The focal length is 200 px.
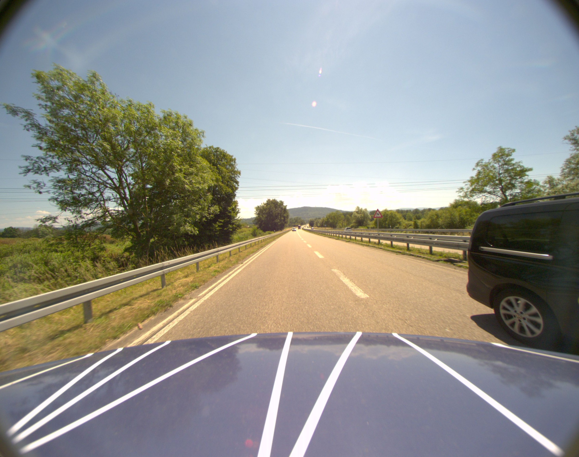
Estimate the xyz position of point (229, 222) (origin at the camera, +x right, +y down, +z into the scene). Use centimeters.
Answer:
(-598, -84, 1997)

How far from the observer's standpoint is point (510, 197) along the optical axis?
2749 cm

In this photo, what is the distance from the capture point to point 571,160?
21182 millimetres

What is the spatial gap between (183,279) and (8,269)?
1738 cm

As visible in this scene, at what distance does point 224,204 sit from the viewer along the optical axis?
20.1 meters

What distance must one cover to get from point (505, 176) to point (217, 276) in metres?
42.4

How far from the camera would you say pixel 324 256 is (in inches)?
462

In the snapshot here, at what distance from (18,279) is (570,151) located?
160ft

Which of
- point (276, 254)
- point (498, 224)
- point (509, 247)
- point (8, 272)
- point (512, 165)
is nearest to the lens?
point (509, 247)

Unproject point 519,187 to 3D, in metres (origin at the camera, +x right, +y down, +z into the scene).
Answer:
(32.65, -6.10, 29.02)

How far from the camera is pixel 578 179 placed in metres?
21.3

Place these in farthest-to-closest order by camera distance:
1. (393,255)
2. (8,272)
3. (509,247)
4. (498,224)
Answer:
(8,272) > (393,255) > (498,224) > (509,247)

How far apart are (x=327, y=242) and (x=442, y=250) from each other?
725 inches

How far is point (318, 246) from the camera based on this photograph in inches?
710

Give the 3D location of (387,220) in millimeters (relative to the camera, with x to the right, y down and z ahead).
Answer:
(29502, -3237, 62103)

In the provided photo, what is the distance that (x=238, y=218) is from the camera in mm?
20813

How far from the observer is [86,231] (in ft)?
32.9

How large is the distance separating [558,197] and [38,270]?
1745 inches

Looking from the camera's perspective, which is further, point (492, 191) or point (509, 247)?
point (492, 191)

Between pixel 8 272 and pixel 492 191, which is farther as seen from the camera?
pixel 492 191

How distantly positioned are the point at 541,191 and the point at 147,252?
40.4 metres

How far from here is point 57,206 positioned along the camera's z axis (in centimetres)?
890

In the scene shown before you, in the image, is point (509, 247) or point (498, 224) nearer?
point (509, 247)
